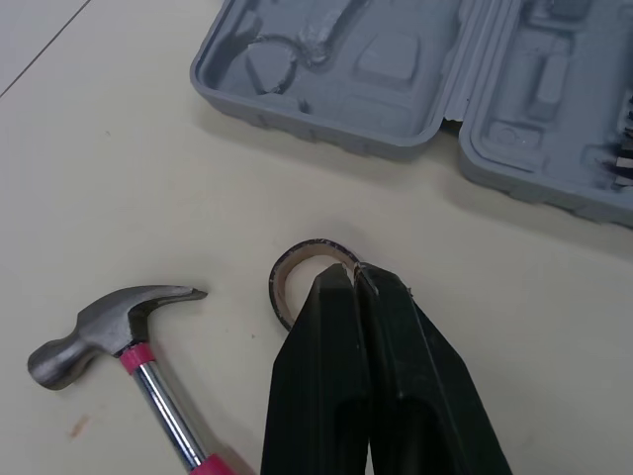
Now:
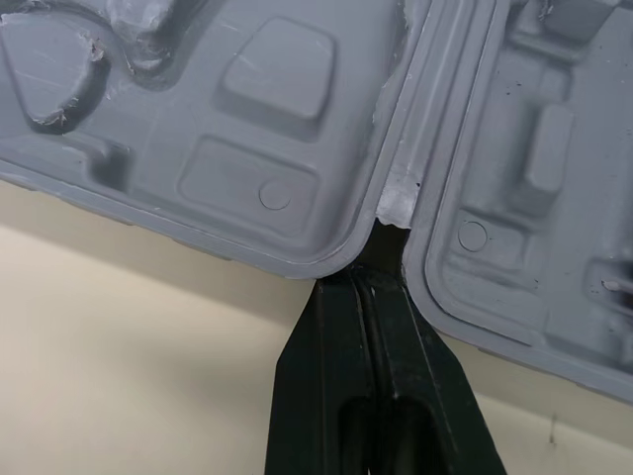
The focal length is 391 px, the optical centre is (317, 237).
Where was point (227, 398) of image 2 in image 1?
[514, 248]
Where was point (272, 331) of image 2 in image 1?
[544, 216]
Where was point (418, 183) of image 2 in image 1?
moved
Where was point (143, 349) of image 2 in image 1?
[465, 215]
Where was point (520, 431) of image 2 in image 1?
out of view
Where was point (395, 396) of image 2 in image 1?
on the gripper
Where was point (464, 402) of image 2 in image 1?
on the gripper
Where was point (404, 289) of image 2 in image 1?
on the gripper
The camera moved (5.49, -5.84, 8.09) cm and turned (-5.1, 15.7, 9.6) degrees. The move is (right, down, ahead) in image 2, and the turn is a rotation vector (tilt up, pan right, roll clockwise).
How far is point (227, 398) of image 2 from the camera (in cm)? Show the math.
Same point in image 1: (514, 248)
Lens distortion: small
Without the rotation = (514, 248) rotated by (5.1, -15.7, -9.6) degrees = (391, 192)
Parallax in y = 192 − 398 = -206 px
Pixels from centre = 192 − 237 = -45 px
Depth = (focal length × move down − pixels from centre × move ahead) ÷ parallax = (391 × (-5.84) − (-45) × 8.09) ÷ (-206) = (-2283.44 − (-364.05)) ÷ (-206) = -1919.39 ÷ (-206) = 9.3 cm
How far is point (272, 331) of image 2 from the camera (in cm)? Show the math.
Same point in image 1: (544, 216)
Lens distortion: small
Without the rotation = (544, 216) rotated by (5.1, -15.7, -9.6) degrees = (411, 159)
Parallax in y = 159 − 331 = -172 px
Pixels from centre = 159 − 237 = -78 px
Depth = (focal length × move down − pixels from centre × move ahead) ÷ parallax = (391 × (-5.84) − (-78) × 8.09) ÷ (-172) = (-2283.44 − (-631.02)) ÷ (-172) = -1652.42 ÷ (-172) = 9.6 cm
